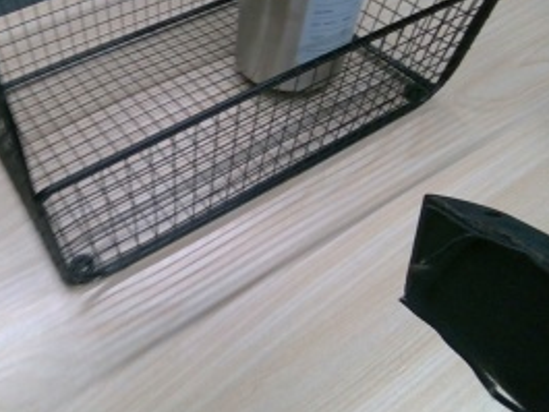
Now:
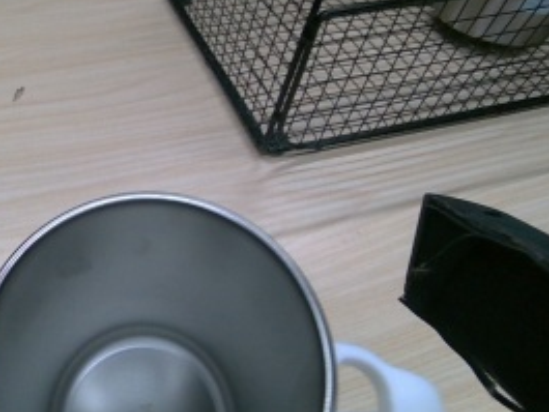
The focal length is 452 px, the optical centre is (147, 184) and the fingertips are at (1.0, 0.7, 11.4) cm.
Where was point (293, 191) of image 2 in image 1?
[103, 324]
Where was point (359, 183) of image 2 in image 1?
[170, 294]
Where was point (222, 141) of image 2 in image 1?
[31, 280]
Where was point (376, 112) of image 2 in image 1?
[181, 205]
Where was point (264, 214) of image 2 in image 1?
[74, 362]
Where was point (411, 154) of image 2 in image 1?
[219, 243]
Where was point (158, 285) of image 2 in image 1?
out of view
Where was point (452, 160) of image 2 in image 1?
[259, 239]
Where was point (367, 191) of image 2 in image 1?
[178, 302]
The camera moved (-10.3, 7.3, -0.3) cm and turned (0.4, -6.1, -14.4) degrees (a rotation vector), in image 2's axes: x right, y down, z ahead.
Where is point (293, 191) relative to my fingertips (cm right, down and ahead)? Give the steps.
In image 1: (103, 324)
Lens distortion: small
Without the rotation = (103, 324) rotated by (-0.4, 6.1, 14.4) degrees = (117, 317)
Parallax in x = 117 - 293 = -176 px
Pixels from centre = 117 - 147 = -30 px
Depth = (focal length · move right - pixels from centre · move ahead) / parallax = (452 · (-10.3) - (-30) · (-0.3)) / (-176) = (-4655.6 - 9) / (-176) = -4664.6 / (-176) = 26.5 cm
Right of the camera = (x - centre x) · depth / focal length = (293 - 147) · 26.5 / 452 = 8.6 cm
Down from the camera = (y - centre y) · depth / focal length = (191 - 184) · 26.5 / 452 = 0.4 cm
Offset = (right, down, depth) - fingertips = (8.6, 0.4, 26.5) - (1.0, 0.7, 11.4) = (7.6, -0.3, 15.1) cm
Would closing now pinch that exact spot? no
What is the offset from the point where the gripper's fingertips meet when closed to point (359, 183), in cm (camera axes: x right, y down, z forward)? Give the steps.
In image 1: (170, 294)
Lens distortion: small
Without the rotation = (170, 294) rotated by (-0.4, 6.1, 14.4) degrees = (189, 307)
Parallax in x = 189 - 359 = -170 px
Pixels from centre = 189 - 147 = 42 px
Depth = (focal length · move right - pixels from centre · move ahead) / parallax = (452 · (-10.3) - 42 · (-0.3)) / (-170) = (-4655.6 - (-12.6)) / (-170) = -4643 / (-170) = 27.3 cm
Right of the camera ≈ 13.0 cm
Down from the camera ≈ -0.1 cm
Offset = (right, down, depth) - fingertips = (13.0, -0.1, 27.3) - (1.0, 0.7, 11.4) = (12.0, -0.8, 15.9) cm
Would closing now pinch that exact spot? no
